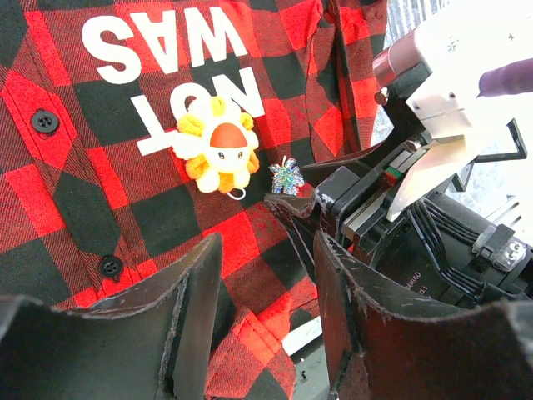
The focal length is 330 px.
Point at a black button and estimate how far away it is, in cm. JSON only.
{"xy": [45, 122], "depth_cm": 17.1}
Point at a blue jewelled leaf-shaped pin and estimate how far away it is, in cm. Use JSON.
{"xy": [287, 181], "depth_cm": 27.1}
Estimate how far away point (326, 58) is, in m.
0.308
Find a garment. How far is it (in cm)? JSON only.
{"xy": [106, 70], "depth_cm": 19.2}
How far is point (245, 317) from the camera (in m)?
0.222
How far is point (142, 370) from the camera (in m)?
0.060
